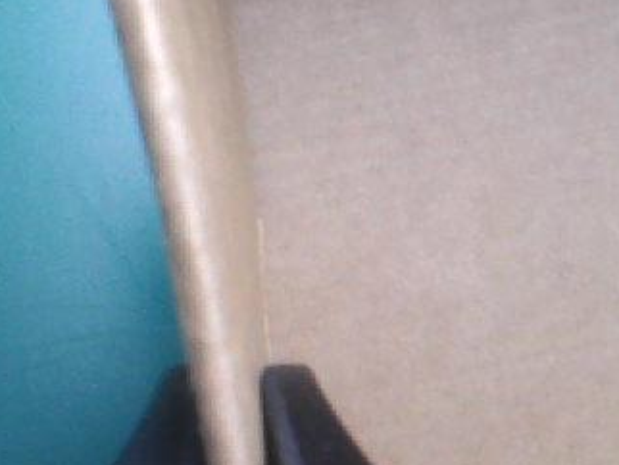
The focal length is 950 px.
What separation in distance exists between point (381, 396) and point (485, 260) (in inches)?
1.26

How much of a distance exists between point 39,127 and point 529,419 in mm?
171

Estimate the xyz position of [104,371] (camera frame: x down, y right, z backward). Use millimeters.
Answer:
(41, -60, -279)

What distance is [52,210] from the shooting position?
0.28m

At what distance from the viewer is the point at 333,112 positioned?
17.7 centimetres

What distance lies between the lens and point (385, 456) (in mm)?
177

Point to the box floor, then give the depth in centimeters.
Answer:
(546, 252), 18.4 centimeters

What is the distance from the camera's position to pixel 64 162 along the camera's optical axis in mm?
282

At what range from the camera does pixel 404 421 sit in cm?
17.8

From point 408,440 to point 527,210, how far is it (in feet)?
0.16

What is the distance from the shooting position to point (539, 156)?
18.3 centimetres

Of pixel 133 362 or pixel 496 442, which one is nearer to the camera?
pixel 496 442

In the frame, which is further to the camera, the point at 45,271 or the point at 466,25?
the point at 45,271

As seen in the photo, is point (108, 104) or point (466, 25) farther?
point (108, 104)

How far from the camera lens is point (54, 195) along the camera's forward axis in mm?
281

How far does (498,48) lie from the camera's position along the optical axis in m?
0.18

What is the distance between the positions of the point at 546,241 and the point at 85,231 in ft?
0.48

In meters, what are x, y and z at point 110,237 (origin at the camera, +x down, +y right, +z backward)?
(0.002, -0.060, -0.282)
